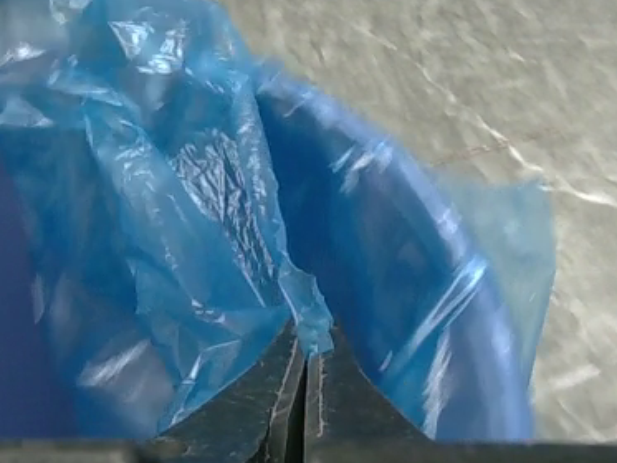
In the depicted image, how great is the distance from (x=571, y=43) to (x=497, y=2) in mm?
76

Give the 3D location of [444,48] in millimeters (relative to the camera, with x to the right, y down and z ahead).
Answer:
(114, -154, 547)

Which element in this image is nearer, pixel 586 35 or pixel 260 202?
pixel 260 202

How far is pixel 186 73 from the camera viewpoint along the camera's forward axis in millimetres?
202

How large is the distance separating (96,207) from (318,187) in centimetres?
6.9

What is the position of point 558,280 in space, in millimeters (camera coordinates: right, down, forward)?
(173, 34, 441)

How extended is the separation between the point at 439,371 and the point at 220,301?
5.9cm

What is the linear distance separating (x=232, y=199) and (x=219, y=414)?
3.86 inches

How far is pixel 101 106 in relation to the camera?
19.9cm

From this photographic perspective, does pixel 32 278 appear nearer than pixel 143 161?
No

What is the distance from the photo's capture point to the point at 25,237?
25.5 centimetres

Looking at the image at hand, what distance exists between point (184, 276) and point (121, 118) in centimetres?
5.7

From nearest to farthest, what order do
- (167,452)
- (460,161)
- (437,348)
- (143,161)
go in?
(167,452), (437,348), (143,161), (460,161)

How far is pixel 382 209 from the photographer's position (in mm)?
184

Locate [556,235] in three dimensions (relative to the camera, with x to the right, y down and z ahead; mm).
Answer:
(177, 3, 456)

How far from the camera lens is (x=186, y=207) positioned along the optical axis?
18.0 centimetres

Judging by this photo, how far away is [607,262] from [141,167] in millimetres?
363

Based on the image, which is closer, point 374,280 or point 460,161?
point 374,280

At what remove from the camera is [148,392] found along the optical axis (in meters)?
0.21

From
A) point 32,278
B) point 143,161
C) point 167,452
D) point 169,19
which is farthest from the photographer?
point 32,278

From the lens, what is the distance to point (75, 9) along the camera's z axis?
208mm

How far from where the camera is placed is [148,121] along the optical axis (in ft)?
0.66

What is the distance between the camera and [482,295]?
0.536 feet
